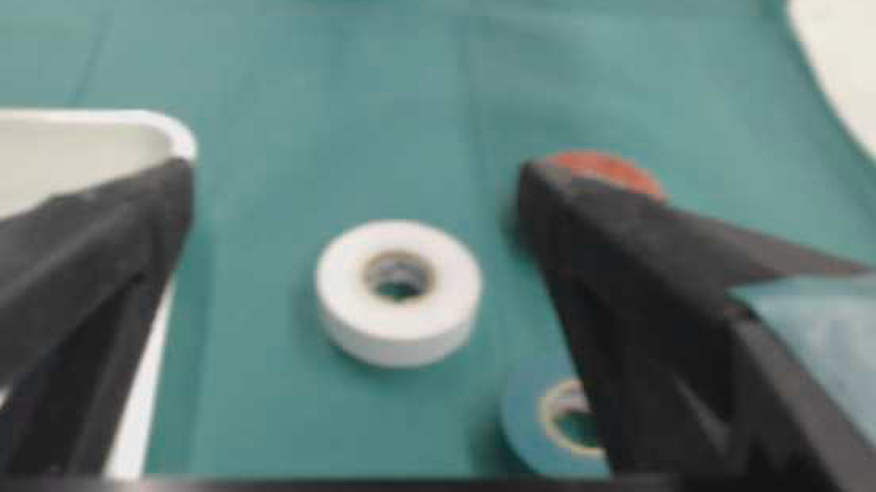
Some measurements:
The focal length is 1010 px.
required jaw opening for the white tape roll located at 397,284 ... 7.6 cm
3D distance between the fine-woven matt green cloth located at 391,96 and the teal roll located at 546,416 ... 25.9 cm
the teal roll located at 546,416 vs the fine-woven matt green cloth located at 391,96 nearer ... the teal roll
